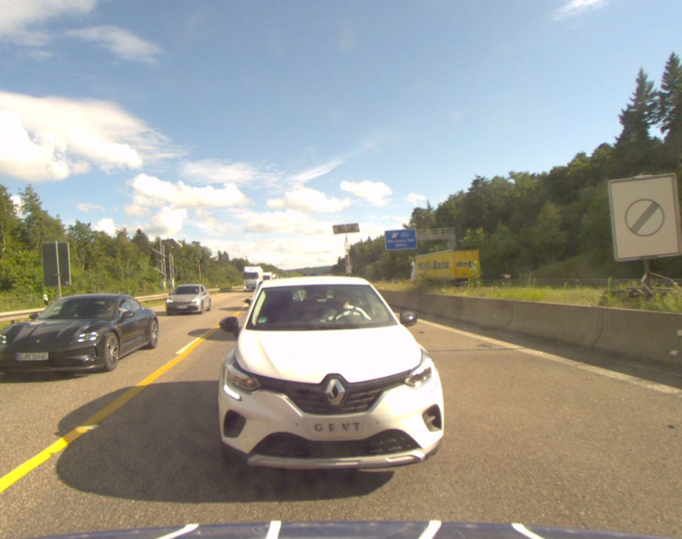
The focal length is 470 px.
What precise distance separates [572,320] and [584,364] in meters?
2.00

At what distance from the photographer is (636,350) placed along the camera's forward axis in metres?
9.15

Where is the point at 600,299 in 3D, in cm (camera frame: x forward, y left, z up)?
(1244, -614, -76)

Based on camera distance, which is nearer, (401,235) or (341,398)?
(341,398)

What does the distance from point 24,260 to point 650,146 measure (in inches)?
3667

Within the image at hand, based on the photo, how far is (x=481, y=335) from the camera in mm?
13325

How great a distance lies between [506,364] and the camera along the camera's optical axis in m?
9.17

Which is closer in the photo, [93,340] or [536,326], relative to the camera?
[93,340]

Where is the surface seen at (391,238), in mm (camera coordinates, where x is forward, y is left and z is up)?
(74120, -6967, 4581)

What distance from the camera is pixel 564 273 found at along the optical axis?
5073 centimetres

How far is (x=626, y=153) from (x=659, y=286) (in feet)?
194

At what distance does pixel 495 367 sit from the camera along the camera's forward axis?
881 centimetres

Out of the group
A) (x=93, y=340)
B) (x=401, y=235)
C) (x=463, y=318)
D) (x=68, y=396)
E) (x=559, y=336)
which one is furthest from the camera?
(x=401, y=235)

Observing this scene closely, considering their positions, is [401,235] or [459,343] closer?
[459,343]

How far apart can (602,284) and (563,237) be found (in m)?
11.8

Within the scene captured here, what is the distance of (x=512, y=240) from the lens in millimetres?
62807

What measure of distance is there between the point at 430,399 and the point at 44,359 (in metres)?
6.33

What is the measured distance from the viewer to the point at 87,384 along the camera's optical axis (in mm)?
7556

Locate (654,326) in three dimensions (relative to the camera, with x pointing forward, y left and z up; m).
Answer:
(8.61, -5.09, -0.97)

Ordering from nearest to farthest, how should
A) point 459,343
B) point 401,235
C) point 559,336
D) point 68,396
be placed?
point 68,396 < point 559,336 < point 459,343 < point 401,235

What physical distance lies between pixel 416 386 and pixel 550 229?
56.4 meters

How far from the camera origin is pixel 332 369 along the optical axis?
11.6 feet

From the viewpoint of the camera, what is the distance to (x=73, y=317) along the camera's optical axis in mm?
9642
